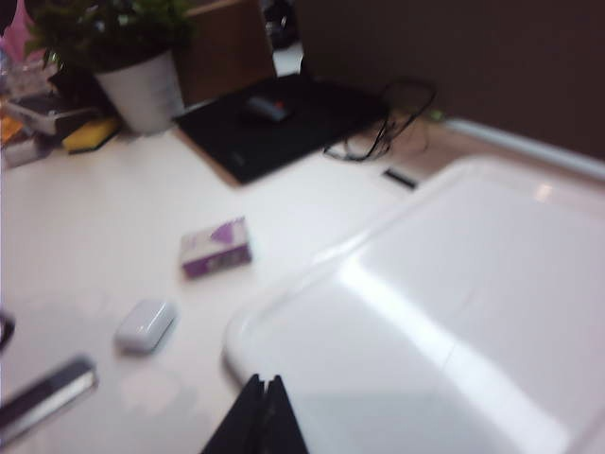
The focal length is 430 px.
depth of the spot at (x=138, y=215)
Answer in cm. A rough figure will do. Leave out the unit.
62

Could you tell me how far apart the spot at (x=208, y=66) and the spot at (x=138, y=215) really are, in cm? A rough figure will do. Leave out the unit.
46

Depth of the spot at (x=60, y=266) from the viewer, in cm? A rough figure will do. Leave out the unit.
56

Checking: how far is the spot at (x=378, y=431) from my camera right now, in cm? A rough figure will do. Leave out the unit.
15

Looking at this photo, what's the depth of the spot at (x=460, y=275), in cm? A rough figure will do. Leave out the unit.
18

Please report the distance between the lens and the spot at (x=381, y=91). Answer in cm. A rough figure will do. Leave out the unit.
70

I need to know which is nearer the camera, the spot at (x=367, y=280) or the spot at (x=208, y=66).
spot at (x=367, y=280)

